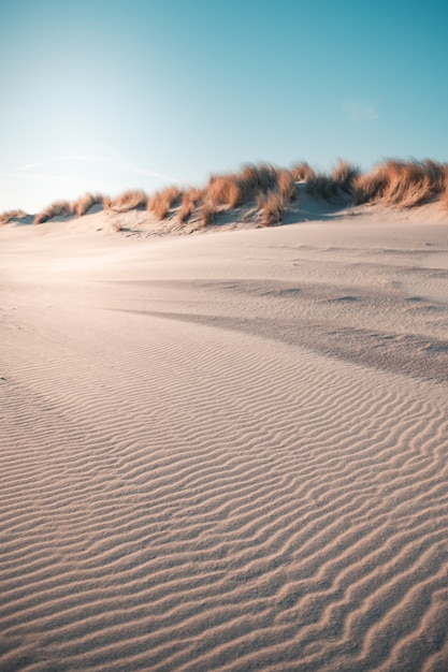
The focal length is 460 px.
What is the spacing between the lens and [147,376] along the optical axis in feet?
14.8

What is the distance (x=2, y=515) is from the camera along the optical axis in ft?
8.09

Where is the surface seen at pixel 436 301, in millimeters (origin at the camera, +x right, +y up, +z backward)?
(3216, 528, -6910)

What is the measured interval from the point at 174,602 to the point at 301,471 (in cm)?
124

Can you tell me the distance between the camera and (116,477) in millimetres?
2857

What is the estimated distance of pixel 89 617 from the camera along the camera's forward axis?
1.90 m

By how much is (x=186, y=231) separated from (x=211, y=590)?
14.1 metres

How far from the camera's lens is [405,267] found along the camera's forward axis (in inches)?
334

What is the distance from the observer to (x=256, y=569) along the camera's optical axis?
2.18 meters

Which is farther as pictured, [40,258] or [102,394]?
[40,258]

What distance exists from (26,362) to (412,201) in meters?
11.3

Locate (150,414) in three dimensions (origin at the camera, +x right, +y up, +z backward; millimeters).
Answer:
(-587, -634, -3672)

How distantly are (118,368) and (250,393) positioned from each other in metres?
1.42

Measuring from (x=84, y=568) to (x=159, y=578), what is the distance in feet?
1.19

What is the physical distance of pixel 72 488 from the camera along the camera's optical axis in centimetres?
273

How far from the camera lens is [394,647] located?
182 cm

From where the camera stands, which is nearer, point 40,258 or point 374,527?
point 374,527

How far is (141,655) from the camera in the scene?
5.77 ft

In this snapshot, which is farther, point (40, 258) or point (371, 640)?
point (40, 258)

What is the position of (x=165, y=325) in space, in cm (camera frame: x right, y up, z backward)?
(-82, 14, -646)

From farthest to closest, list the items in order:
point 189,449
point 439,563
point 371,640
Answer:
point 189,449
point 439,563
point 371,640

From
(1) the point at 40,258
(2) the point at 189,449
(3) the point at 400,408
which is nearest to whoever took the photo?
(2) the point at 189,449

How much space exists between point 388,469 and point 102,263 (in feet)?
32.9
